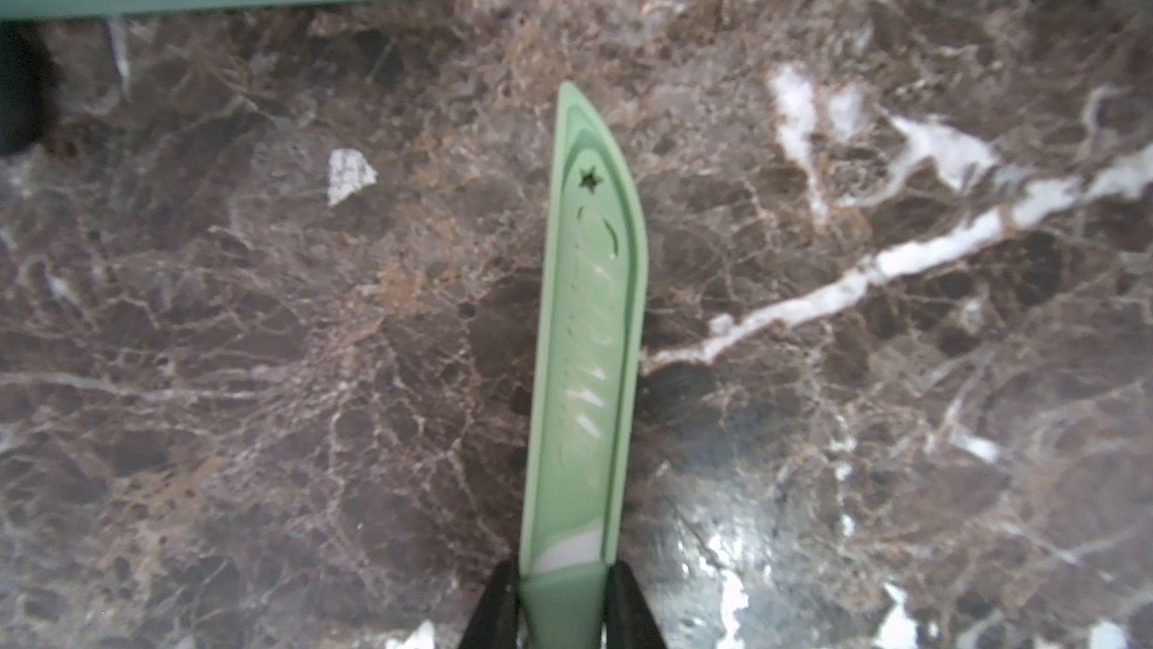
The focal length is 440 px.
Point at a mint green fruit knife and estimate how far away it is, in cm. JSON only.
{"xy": [572, 419], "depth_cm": 8.2}
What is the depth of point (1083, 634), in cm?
9.5
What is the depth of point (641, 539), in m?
0.09
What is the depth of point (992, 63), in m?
0.08
